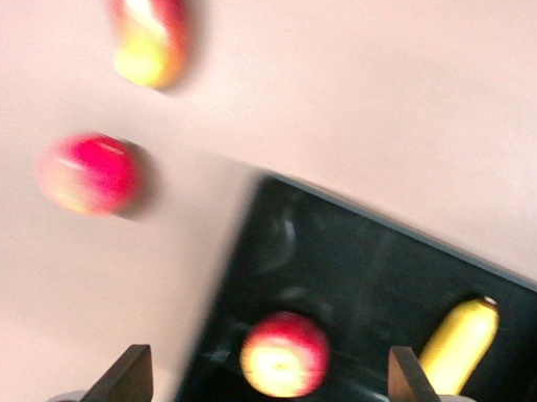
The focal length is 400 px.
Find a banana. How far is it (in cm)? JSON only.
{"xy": [460, 344], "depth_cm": 35.2}
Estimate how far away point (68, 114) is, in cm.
42.0
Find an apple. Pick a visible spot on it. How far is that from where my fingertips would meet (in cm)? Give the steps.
Where the fingertips would meet: at (270, 367), depth ≈ 16.4 cm
Apple: at (284, 353), depth ≈ 35.5 cm
Forward = object depth - fingertip depth = 35.5 - 16.4 = 19.1 cm
Right of the fingertips ≈ 0.1 cm
Down from the fingertips ≈ 6.0 cm
Distance = √(forward² + right² + down²) = √(19.1² + 0.1² + 6.0²) = 20.0 cm
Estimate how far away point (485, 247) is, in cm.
37.5
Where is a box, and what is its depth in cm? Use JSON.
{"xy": [376, 273], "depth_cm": 39.3}
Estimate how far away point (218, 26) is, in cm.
38.0
